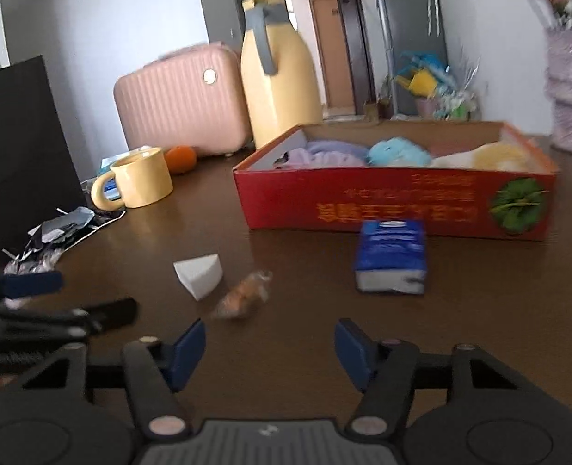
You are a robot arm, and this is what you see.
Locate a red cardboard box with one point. (398, 198)
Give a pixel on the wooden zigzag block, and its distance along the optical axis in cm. Not visible
